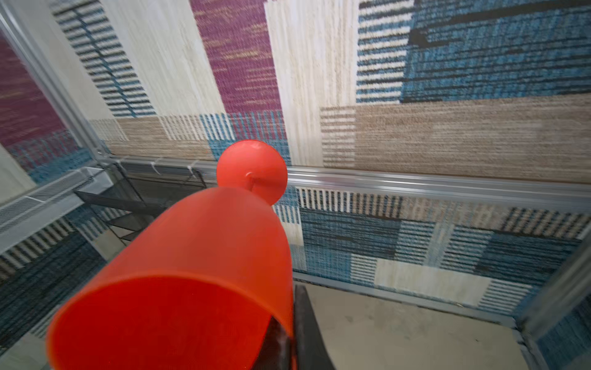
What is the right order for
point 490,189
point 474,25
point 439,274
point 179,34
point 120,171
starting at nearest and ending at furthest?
point 474,25 → point 490,189 → point 179,34 → point 439,274 → point 120,171

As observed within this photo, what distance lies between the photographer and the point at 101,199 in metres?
0.528

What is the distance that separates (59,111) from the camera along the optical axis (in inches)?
22.80

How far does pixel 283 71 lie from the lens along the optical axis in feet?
1.240

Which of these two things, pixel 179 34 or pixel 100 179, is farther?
pixel 100 179

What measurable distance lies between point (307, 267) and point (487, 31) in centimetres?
65.4

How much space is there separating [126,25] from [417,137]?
598 mm

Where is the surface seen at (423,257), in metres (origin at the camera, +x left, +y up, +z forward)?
(-0.337, -0.178, 0.534)

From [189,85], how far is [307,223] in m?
0.429

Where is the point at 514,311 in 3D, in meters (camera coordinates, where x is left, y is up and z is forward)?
(-0.562, -0.303, 0.525)

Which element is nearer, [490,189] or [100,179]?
[490,189]

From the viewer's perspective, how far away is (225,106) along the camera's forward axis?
0.453 metres

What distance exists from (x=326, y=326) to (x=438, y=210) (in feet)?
1.292

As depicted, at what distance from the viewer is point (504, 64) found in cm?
29.6

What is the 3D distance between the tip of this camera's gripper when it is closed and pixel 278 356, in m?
0.034

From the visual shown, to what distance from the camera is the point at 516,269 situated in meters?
0.470

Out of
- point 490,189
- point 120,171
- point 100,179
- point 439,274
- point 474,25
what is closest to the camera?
point 474,25

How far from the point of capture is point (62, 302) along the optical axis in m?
0.616

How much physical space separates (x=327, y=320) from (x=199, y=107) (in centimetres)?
60.4

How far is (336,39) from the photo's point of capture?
0.329 meters

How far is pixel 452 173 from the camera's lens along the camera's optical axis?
40.6cm

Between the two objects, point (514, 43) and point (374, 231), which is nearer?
point (514, 43)

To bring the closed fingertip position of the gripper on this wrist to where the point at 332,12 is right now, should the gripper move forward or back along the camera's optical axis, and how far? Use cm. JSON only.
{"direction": "forward", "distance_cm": 21.5}

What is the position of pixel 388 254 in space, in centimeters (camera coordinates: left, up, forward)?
(-26.2, -18.1, 56.5)

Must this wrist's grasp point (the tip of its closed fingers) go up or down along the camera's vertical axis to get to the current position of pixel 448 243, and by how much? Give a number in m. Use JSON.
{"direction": "down", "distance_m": 0.082}

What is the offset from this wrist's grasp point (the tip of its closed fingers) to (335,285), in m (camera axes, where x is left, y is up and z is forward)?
(-0.135, -0.249, 0.558)

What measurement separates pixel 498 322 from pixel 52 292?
1.212 m
